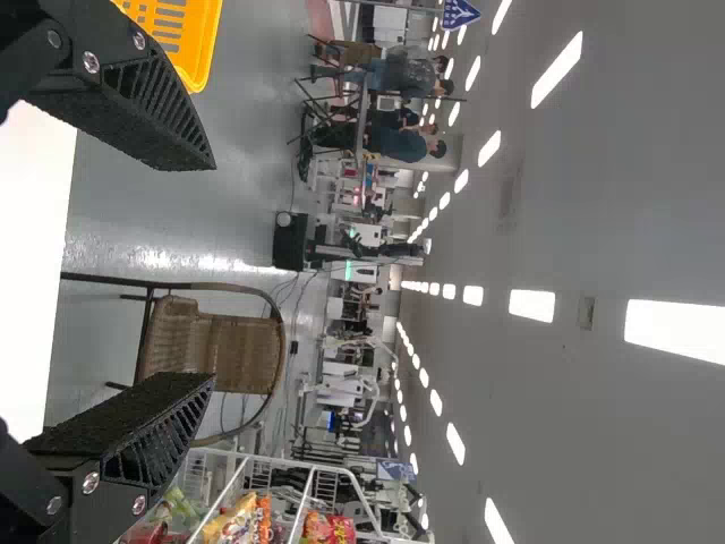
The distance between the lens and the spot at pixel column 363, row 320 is 886.3 centimeters.
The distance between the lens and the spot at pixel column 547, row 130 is 461.2 centimeters.
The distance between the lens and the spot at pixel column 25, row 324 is 51.4 centimeters.
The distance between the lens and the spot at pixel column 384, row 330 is 912.6 centimeters.
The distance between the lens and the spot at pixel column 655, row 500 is 243.8 centimeters.
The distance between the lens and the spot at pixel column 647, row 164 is 286.6 centimeters.
